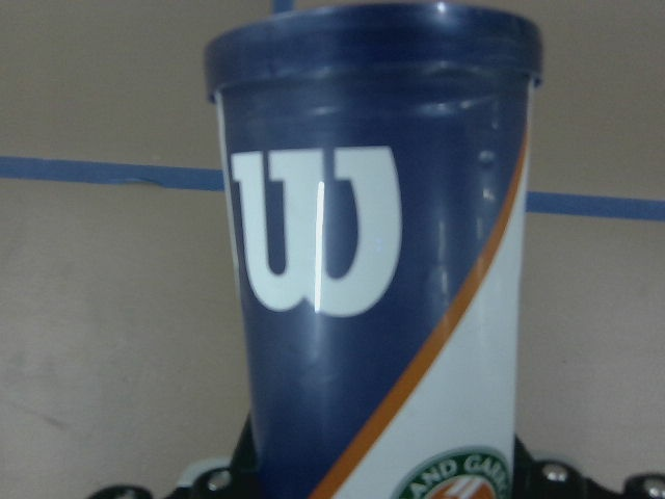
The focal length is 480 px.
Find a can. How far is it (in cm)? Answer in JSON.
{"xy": [375, 120], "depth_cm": 8.4}
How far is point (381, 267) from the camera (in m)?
0.090
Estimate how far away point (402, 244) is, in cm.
8.9
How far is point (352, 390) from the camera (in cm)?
9.5
